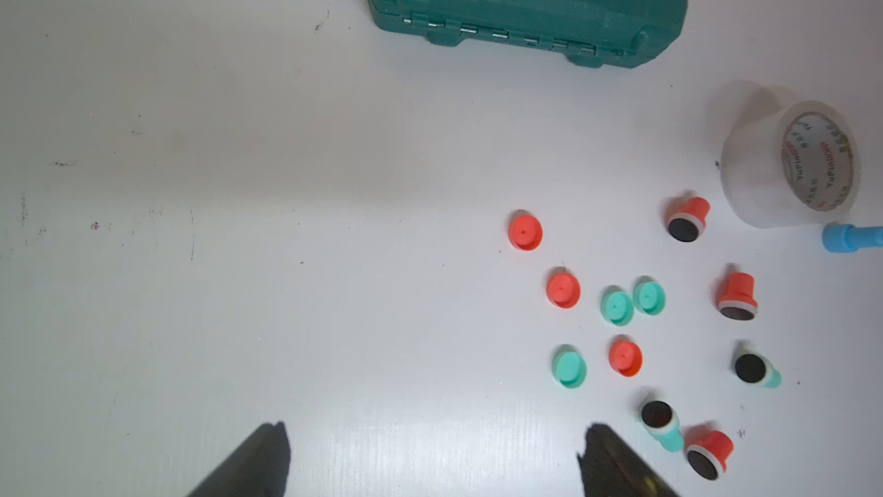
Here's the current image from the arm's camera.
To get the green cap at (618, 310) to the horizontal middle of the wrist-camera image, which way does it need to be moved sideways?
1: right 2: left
2
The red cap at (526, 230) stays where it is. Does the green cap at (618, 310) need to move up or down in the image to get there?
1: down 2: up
2
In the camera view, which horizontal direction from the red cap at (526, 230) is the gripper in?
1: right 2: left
2
